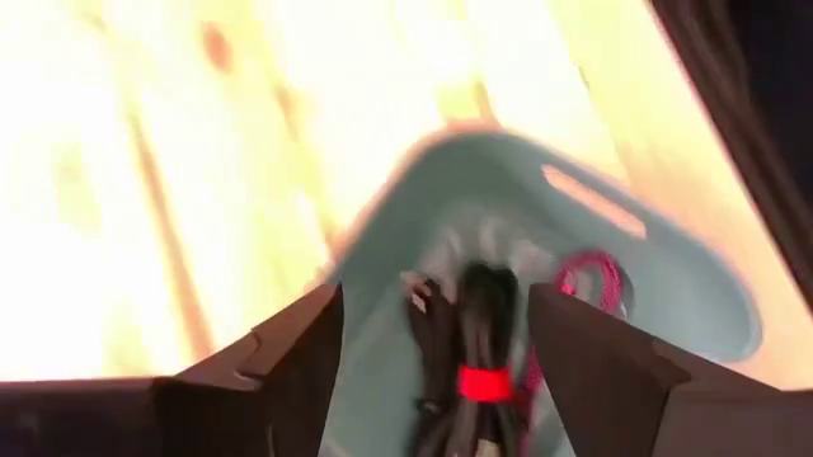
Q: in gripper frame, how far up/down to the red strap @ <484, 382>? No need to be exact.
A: down 9 centimetres
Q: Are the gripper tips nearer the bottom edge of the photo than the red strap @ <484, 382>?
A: no
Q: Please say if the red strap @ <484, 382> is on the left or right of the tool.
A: right
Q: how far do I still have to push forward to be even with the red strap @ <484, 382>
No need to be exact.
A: about 7 centimetres
